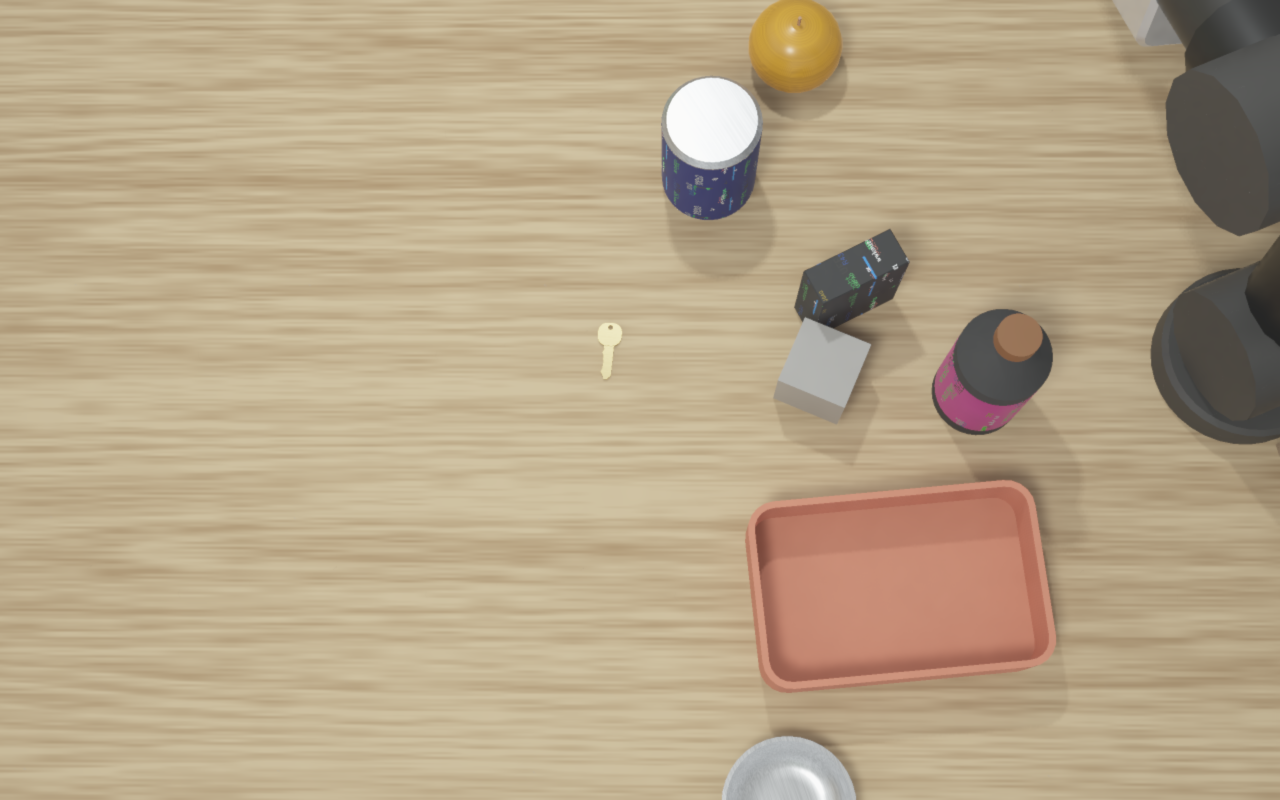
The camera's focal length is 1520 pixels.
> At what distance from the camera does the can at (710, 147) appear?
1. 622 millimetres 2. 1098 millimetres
2
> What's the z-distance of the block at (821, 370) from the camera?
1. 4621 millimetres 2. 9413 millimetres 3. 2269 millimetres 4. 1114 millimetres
4
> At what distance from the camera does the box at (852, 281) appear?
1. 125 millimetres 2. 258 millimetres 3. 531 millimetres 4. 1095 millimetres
4
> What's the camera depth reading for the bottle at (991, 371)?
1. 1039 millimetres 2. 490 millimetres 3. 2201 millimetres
1
